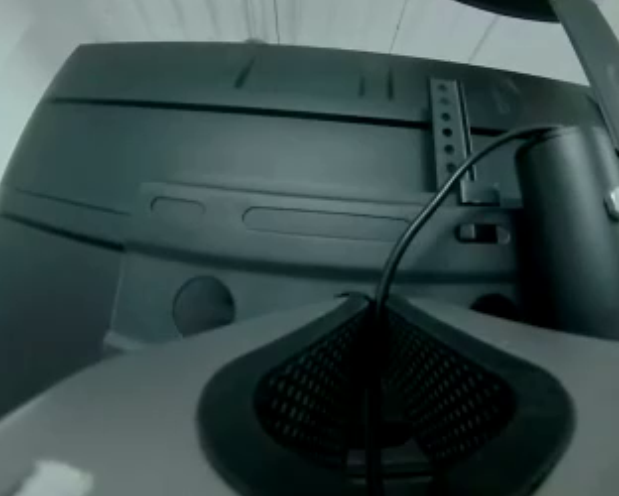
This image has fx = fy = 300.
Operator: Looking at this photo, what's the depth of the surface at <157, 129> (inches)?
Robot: 10.3
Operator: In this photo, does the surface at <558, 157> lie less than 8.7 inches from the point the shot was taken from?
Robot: yes
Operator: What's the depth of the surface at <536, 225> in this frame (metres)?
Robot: 0.114
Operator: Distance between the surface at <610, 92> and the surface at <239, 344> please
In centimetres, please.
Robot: 28.4
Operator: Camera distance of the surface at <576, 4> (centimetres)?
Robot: 14.9
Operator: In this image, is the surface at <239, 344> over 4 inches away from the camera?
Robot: no
